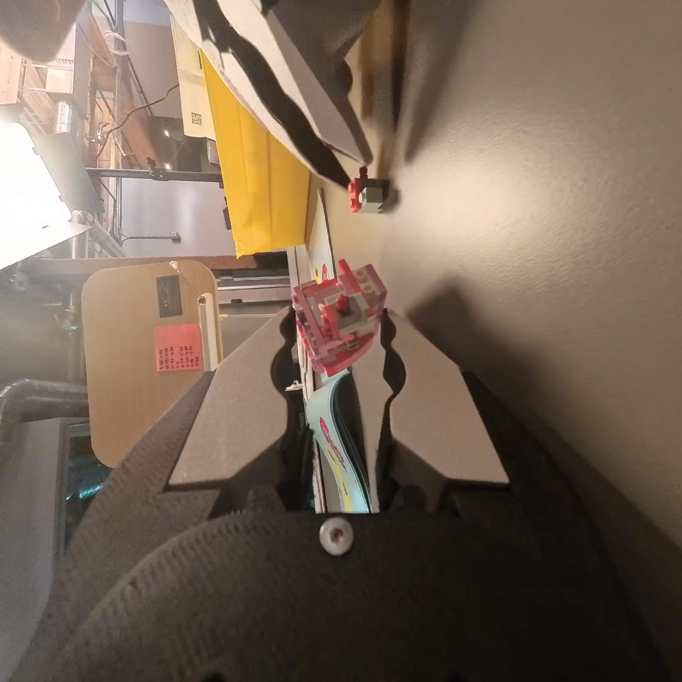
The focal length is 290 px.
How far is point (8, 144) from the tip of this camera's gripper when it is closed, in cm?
91.3

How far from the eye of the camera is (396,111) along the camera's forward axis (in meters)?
0.14

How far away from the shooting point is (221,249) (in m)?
4.94

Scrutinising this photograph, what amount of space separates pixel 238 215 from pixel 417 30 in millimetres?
296

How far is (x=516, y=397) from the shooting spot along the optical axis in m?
0.09

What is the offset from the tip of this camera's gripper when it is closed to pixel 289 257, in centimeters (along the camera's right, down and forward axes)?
(-12.5, -18.8, 54.2)

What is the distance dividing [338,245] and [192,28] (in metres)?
0.15

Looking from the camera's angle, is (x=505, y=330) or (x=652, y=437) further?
(x=505, y=330)

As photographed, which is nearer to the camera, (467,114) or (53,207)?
(467,114)

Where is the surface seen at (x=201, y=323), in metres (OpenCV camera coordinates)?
(-0.226, -0.029, 0.464)

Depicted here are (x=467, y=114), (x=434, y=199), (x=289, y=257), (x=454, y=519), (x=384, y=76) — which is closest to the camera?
(x=454, y=519)

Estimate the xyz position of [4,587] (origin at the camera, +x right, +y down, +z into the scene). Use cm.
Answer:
(-237.7, 173.8, 201.9)

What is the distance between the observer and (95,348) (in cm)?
49.0

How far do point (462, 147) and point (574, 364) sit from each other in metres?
0.08

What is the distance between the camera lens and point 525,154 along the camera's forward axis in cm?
7.6

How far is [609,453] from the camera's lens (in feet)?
0.21

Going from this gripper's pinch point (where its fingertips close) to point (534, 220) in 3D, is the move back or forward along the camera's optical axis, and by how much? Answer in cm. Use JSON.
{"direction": "back", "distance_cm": 7.7}

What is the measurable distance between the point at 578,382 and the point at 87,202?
1039 millimetres

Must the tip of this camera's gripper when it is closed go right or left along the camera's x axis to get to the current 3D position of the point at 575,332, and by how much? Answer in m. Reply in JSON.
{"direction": "right", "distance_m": 0.055}

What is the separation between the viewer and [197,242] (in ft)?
16.12

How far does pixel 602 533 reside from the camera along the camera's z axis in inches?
2.58

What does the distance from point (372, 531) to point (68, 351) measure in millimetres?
4016

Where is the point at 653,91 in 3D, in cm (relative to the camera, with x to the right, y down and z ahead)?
(5.6, -4.5, 5.1)

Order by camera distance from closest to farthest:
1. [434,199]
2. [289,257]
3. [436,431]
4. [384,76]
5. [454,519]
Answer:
[454,519], [436,431], [434,199], [384,76], [289,257]

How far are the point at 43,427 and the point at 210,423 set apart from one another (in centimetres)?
327.4

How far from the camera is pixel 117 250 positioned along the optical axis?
3.58 meters

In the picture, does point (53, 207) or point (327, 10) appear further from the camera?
point (53, 207)
